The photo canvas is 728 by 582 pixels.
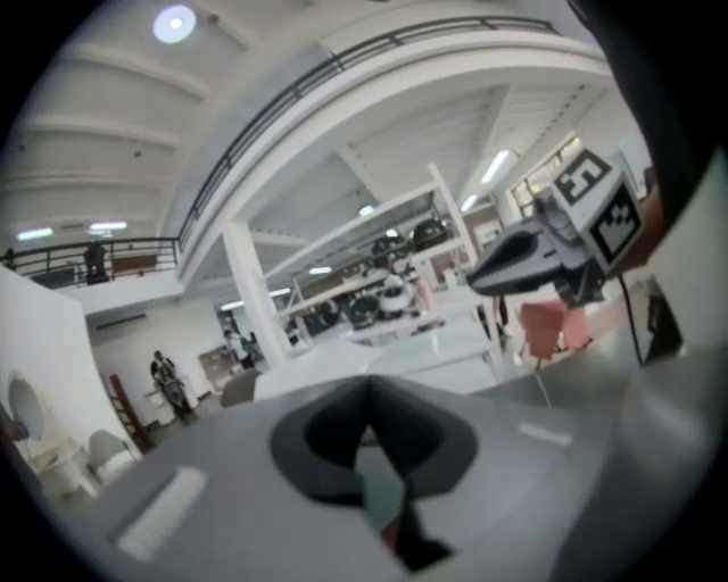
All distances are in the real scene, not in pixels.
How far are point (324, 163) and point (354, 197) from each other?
40.04 inches

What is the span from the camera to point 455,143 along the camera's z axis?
1906 mm

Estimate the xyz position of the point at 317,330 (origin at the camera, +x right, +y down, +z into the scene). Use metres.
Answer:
(-0.574, 0.491, 2.013)

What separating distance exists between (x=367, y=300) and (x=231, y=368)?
14.656ft

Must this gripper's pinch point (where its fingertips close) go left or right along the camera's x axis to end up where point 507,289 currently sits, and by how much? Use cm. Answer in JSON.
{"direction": "right", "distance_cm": 14.2}

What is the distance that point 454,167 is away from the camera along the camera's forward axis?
2.583 meters

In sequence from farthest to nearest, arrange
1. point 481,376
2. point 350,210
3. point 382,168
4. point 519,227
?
point 350,210 > point 382,168 > point 481,376 > point 519,227

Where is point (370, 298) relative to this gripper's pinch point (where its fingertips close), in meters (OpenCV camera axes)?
(0.041, 0.023, 1.448)

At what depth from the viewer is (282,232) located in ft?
9.399

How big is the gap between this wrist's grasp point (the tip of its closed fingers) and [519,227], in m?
0.220

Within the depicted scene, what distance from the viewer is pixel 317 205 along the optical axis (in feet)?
8.216

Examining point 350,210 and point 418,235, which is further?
point 350,210

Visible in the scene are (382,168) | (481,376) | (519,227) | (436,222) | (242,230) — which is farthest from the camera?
(382,168)

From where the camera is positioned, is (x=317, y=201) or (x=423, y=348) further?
(x=317, y=201)

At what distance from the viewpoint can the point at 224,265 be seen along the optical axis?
2887 millimetres

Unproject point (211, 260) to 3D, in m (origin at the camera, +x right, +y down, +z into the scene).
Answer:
(-2.317, -0.442, 2.040)

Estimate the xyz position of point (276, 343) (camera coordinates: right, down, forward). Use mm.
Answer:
(-933, 572, 1652)

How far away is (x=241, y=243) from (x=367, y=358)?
1.798 m

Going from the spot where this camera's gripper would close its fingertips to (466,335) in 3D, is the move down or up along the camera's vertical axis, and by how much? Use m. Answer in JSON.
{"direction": "down", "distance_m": 0.355}

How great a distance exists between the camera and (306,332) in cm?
186.1

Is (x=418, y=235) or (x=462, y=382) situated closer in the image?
(x=418, y=235)

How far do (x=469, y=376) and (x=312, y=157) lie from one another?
2566 mm

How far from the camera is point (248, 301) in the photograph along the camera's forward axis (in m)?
1.600

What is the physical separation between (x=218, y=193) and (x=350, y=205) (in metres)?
2.073

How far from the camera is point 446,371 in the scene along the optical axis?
5.642 ft

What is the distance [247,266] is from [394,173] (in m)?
2.423

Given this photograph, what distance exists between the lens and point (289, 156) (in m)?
1.165
